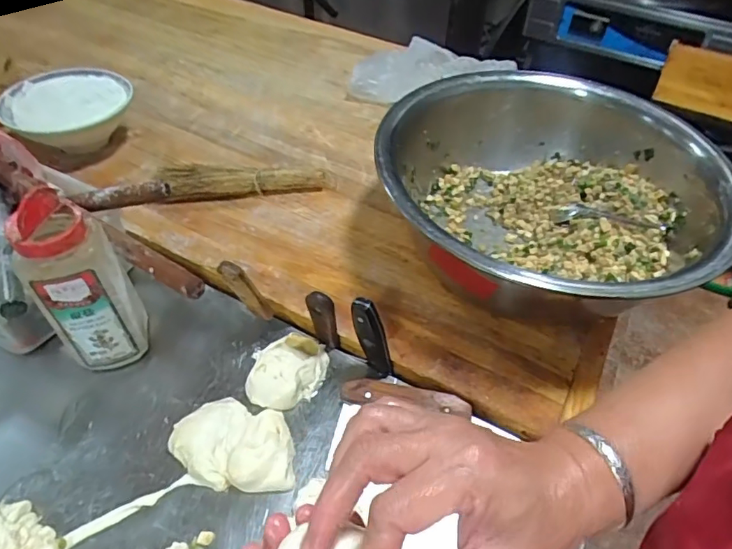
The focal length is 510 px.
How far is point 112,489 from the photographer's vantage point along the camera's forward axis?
0.53m

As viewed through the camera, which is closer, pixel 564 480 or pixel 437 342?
pixel 564 480

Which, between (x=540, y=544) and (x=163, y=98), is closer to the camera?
(x=540, y=544)

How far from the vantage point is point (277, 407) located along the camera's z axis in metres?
0.59

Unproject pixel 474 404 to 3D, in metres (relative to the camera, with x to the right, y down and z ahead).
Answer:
(0.127, 0.152, 0.585)

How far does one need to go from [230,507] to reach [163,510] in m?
0.07

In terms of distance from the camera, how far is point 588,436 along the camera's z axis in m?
0.27

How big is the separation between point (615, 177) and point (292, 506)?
63.3 centimetres

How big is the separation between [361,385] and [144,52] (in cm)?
107.4

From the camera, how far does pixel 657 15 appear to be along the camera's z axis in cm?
166.9

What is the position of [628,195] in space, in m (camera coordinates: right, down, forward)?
(0.379, -0.114, 0.715)

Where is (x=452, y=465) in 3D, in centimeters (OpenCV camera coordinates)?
(3.9, 8.5, 22.3)

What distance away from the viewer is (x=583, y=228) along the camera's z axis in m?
0.70

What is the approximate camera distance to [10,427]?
0.58m

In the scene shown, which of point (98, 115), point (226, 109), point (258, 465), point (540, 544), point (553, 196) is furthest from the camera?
point (226, 109)

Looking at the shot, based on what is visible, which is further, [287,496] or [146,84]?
[146,84]

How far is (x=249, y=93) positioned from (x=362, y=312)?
759 millimetres

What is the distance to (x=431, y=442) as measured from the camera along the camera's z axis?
238 mm

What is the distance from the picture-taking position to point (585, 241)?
0.68m

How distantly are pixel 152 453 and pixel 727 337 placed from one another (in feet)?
1.78

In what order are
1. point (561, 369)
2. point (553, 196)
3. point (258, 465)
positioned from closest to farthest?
point (258, 465) → point (561, 369) → point (553, 196)

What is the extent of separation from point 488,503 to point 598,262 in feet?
1.70

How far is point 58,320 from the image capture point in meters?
0.56
